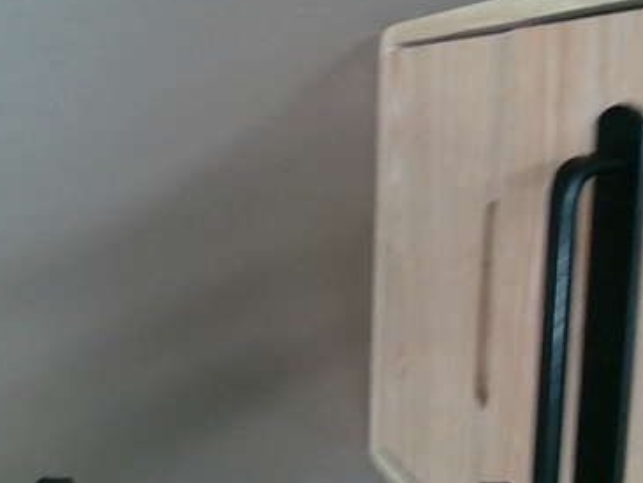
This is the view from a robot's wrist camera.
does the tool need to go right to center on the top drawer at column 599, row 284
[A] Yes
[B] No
[A]
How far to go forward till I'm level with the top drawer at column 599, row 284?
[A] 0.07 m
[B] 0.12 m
[B]
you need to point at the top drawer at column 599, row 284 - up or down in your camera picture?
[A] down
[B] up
[B]
